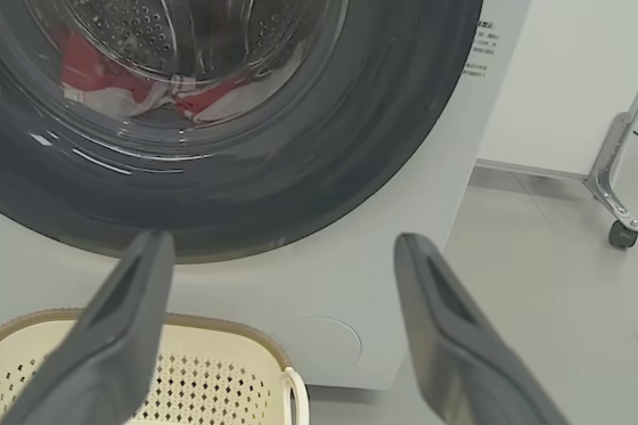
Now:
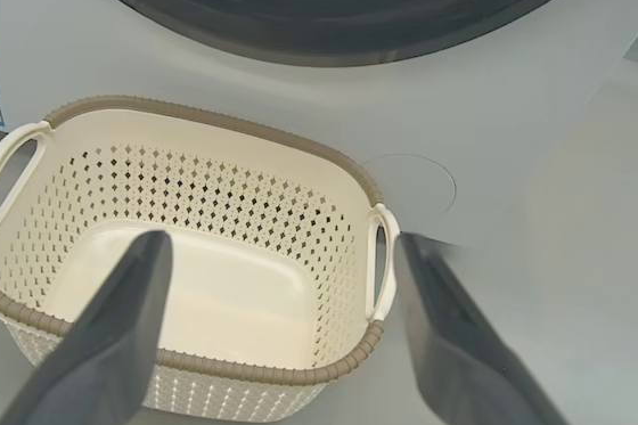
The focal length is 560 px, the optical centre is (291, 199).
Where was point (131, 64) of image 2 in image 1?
[59, 280]
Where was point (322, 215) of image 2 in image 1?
[246, 385]
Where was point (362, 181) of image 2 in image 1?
[271, 349]
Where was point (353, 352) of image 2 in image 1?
out of view
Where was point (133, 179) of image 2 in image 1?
hidden
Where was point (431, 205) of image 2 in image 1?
[340, 358]
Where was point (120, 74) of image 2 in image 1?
[50, 290]
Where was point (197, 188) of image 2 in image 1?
hidden
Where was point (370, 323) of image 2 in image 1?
out of view
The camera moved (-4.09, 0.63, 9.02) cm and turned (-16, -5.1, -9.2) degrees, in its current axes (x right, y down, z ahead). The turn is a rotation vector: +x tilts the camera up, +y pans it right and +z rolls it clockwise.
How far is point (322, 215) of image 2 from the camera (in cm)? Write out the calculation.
In image 1: (246, 385)
Lens distortion: small
Corrected for the turn = (246, 385) rotated by (16, 5.1, 9.2) degrees = (282, 217)
Shift in x = 282 - 322 = -40 px
Pixels from centre = 282 - 291 = -9 px
Depth = (focal length × move right - pixels from centre × move ahead) / shift = (560 × (-4.09) - (-9) × 9.02) / (-40) = (-2290.4 - (-81.18)) / (-40) = -2209.22 / (-40) = 55.2 cm
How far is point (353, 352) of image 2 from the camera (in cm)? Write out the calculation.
In image 1: out of view, so can't triangulate
Depth by eye ≈ 37.4 cm
